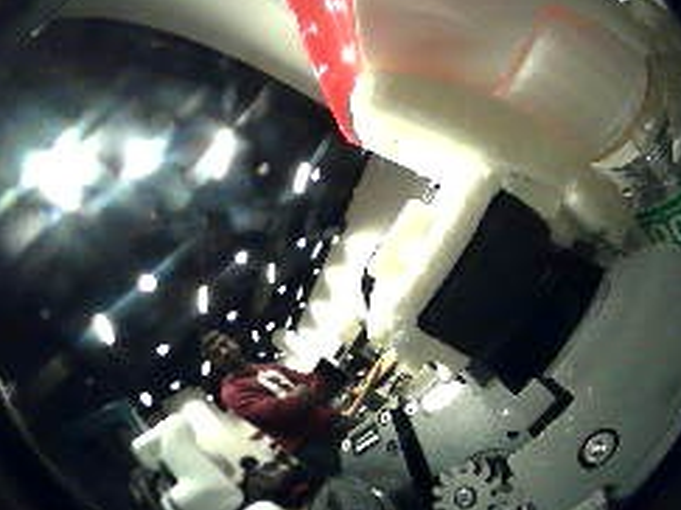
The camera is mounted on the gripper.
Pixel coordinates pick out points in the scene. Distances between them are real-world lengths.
Measured point to point, the spot at 177,214 and the spot at 376,211 are 462 centimeters apart.
The spot at 281,127 and the spot at 203,292 sit about 336 centimeters from each other.
Along the depth axis, the spot at 376,211 lies beyond the spot at 281,127 by 248 centimeters.
Straight-line distance, the spot at 320,323 to the spot at 290,348: 141 centimeters.
The camera sees the spot at 177,214 at a depth of 260 centimeters.
The depth of the spot at 304,304 is 698 centimeters.
